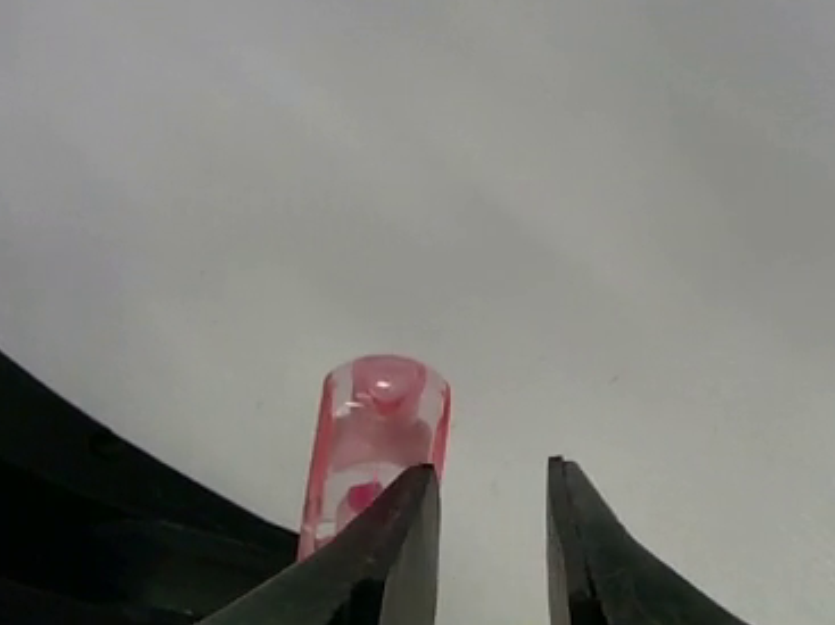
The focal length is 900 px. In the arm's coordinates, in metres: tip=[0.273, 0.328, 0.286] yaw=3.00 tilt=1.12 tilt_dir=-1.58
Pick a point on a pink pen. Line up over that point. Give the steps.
Pink pen: pixel (385, 405)
Spot straight below the gripper: (679, 541)
Error right in the image ≈ -0.013 m
Error up in the image ≈ 0.011 m
Image right, in the arm's axes = (cos(yaw), sin(yaw)) = (cos(3.00), sin(3.00)) = (-0.990, 0.141)
Image up, in the arm's axes = (-sin(yaw), cos(yaw)) = (-0.141, -0.990)
Move = error right × image right + error up × image up = -0.013 × (-0.990, 0.141) + 0.011 × (-0.141, -0.990) = (0.011, -0.013) m
New position = tip + move = (0.273, 0.328) + (0.011, -0.013) = (0.284, 0.315) m
Length of the move = √(0.011² + (-0.013)²) = 0.017 m
Lined up already (within 0.02 m)? 0.017 < 0.02, so yes
